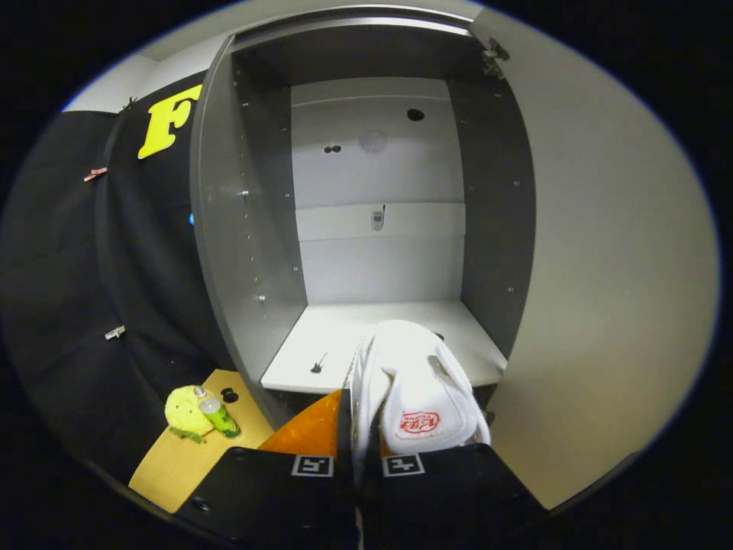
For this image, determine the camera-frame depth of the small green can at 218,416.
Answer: 0.394 meters
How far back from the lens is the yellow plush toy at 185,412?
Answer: 0.392 meters
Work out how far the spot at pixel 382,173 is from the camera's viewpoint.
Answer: 0.468 meters
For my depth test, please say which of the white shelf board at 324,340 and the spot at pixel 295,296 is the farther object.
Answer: the spot at pixel 295,296
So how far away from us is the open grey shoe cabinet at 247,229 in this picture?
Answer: 0.298 meters
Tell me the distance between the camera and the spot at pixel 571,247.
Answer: 0.164 meters
